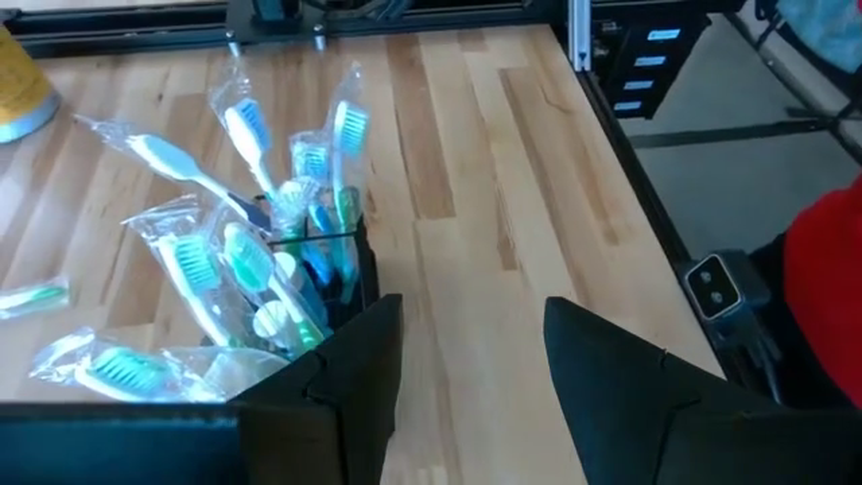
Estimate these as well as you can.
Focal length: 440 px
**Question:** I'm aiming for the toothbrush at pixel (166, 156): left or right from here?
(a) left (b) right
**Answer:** a

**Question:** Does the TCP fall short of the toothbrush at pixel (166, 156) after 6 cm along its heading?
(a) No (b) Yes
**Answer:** b

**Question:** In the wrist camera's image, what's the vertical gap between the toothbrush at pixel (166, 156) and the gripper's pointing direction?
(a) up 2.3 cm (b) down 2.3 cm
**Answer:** a

